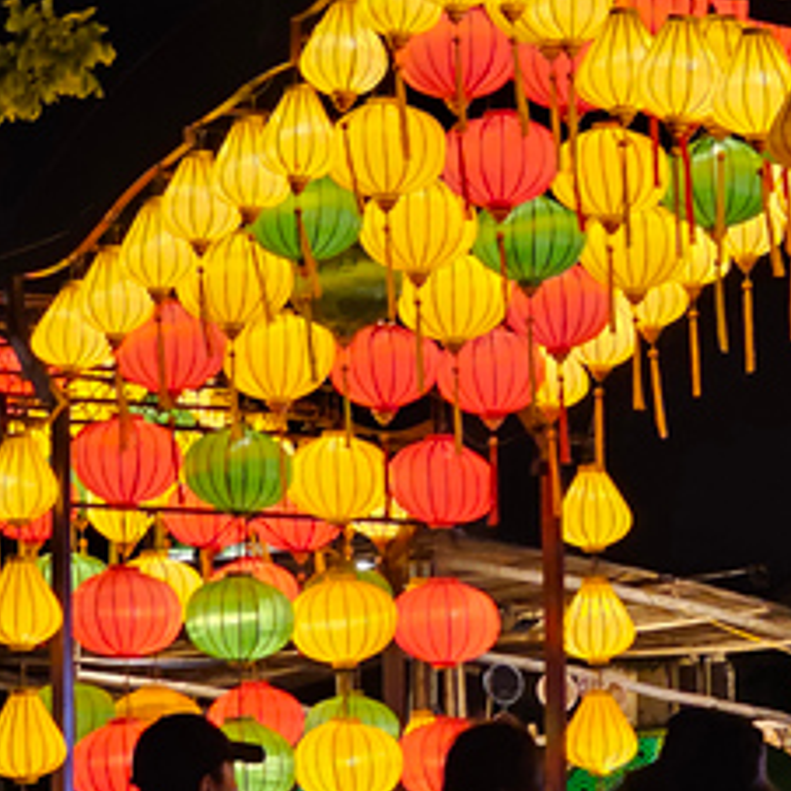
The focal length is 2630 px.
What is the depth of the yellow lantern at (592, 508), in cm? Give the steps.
Edge pixels: (594, 463), (594, 554)
True span ~ 36.8 cm
Span in pixels = 554 - 463 = 91 px
Depth = focal length * true span / span in pixels = 2630 * 36.8 / 91 = 1063.6 cm
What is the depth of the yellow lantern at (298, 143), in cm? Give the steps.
Edge pixels: (298, 83), (298, 191)
True span ~ 34.2 cm
Span in pixels = 191 - 83 = 108 px
Depth = focal length * true span / span in pixels = 2630 * 34.2 / 108 = 832.8 cm
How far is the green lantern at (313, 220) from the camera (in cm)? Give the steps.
Edge pixels: (266, 249), (353, 194)
True span ~ 36.0 cm
Span in pixels = sqrt((353 - 266)**2 + (249 - 194)**2) = 103 px
Depth = focal length * true span / span in pixels = 2630 * 36.0 / 103 = 919.2 cm
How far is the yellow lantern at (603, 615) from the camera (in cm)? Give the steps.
Edge pixels: (599, 576), (599, 666)
True span ~ 36.6 cm
Span in pixels = 666 - 576 = 90 px
Depth = focal length * true span / span in pixels = 2630 * 36.6 / 90 = 1069.5 cm
